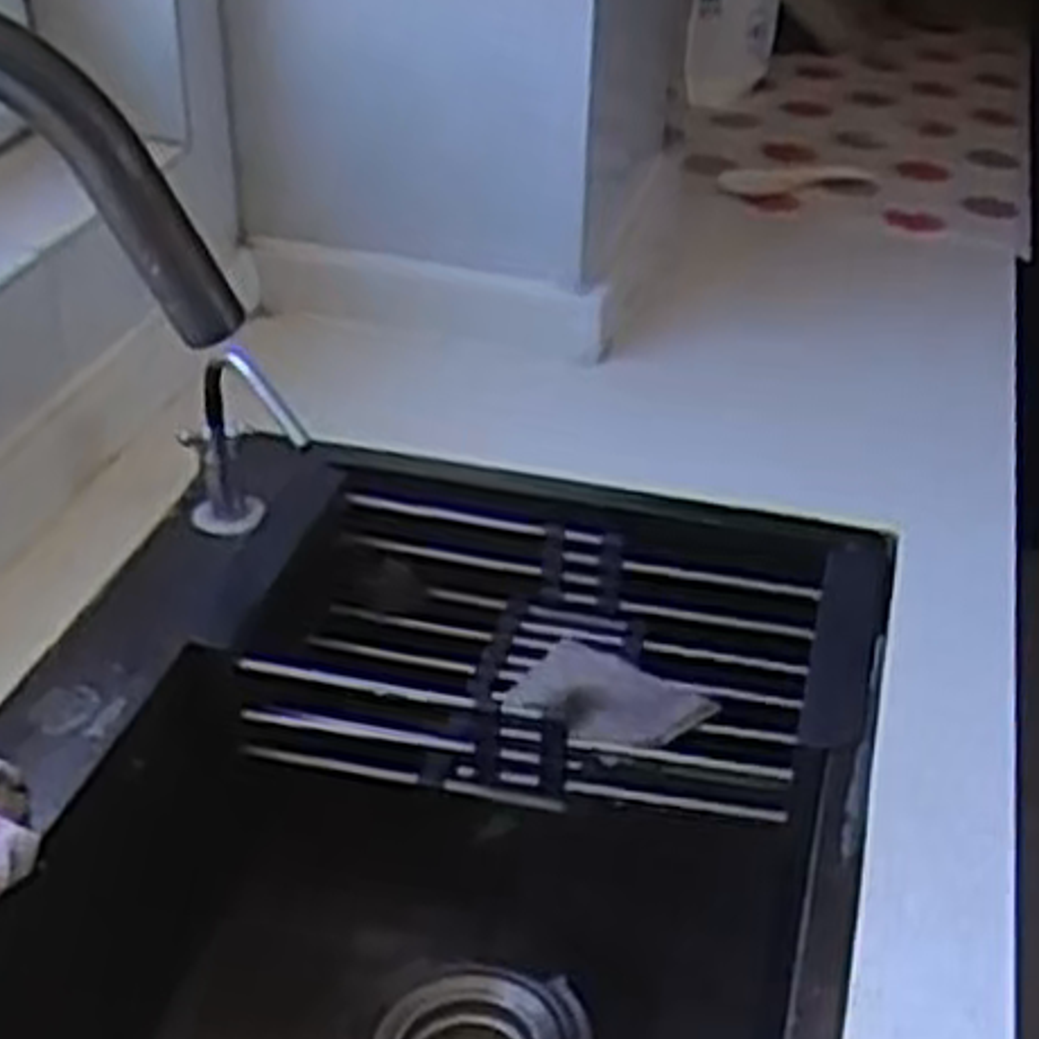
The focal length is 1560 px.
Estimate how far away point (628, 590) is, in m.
0.911
